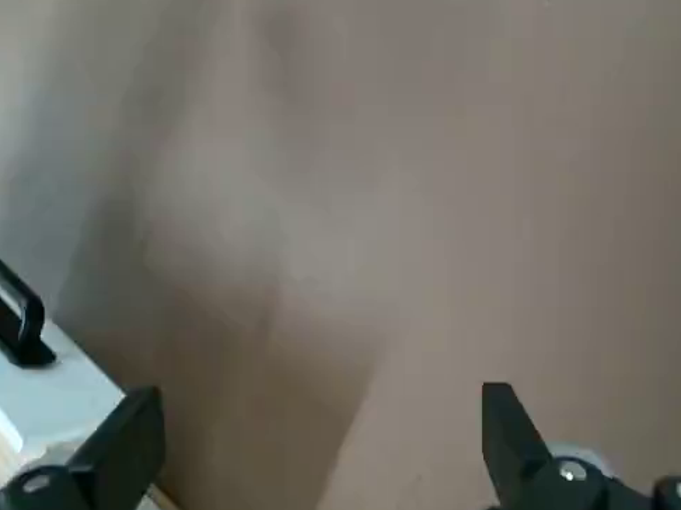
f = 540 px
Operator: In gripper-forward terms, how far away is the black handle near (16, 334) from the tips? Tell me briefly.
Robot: Around 21.3 centimetres forward.
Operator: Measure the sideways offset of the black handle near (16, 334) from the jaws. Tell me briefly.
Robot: Close to 23.0 centimetres to the left.
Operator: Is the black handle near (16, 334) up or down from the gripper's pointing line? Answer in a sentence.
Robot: Move the gripper down.
